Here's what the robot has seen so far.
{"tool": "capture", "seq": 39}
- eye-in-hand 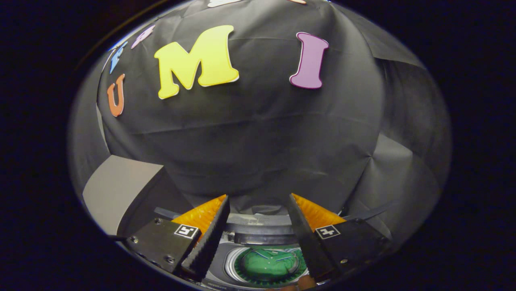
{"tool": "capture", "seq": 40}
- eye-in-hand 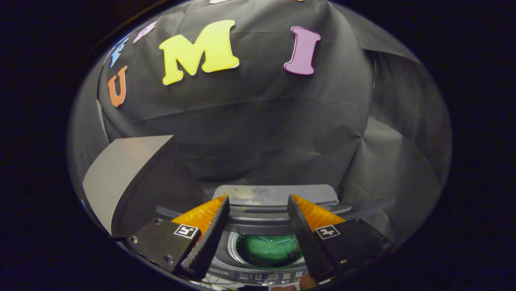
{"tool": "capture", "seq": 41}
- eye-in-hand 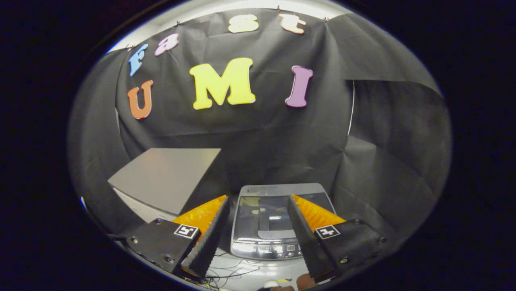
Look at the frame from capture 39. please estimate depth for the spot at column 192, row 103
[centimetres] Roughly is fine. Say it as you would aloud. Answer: Forty-five centimetres.
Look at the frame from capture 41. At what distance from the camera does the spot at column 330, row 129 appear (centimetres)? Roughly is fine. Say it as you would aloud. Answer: Seventy-seven centimetres.
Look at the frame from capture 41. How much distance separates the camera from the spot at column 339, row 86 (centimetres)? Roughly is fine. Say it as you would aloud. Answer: Sixty-one centimetres.
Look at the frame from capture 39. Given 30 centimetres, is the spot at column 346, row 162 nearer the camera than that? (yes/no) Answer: No.
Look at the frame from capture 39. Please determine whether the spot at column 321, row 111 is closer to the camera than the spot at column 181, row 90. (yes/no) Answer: No.
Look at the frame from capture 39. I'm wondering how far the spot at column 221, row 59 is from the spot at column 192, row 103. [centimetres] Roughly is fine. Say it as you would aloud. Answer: Twenty-three centimetres.
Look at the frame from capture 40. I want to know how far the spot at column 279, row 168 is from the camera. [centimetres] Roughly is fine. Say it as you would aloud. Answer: Eighty-nine centimetres.
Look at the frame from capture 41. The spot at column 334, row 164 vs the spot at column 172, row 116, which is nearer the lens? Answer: The spot at column 172, row 116.
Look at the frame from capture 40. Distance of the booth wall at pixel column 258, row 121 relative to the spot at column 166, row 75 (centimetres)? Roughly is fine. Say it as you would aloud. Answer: Fifty-three centimetres.
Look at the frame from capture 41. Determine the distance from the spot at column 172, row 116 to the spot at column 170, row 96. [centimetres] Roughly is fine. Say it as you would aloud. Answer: Sixteen centimetres.
